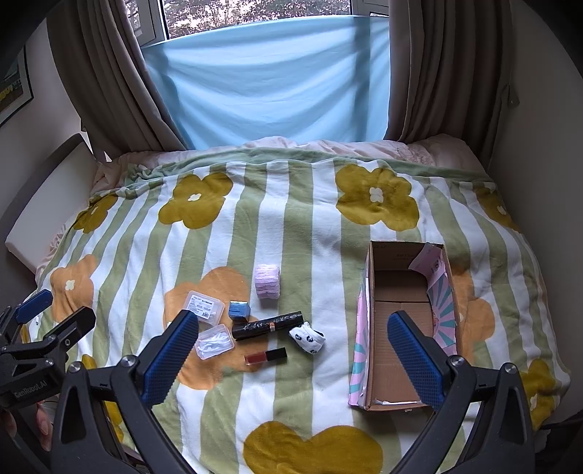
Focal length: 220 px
Query: Between pixel (190, 186) and the black tube seen at (268, 325), what's the distance (mm)? Roughly is fine. Number only. Answer "none" if you can't see it.
Result: 563
Query: Estimate the distance between the camera and the blue sheet seen at (269, 80). I need it in mm. Roughly is fine. Number only. Answer "none" if you can't see it.
Result: 786
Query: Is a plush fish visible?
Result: no
